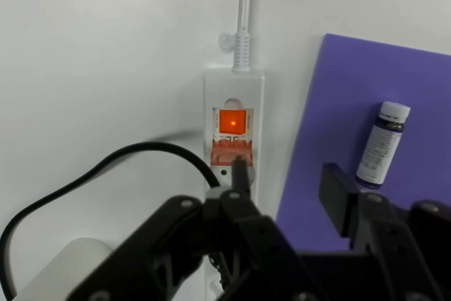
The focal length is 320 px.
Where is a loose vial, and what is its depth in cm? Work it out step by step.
Location: (379, 150)
Opposite edges: (367, 186), (397, 103)
Span in pixels = sqrt((397 - 367)^2 + (186 - 103)^2) = 88 px
Physical span ≈ 7.9 cm
Distance = focal length * physical span / span in pixels = 320 * 7.9 / 88 = 28.7 cm
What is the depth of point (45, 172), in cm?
32.2
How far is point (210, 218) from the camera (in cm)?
11.9
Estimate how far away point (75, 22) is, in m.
0.272
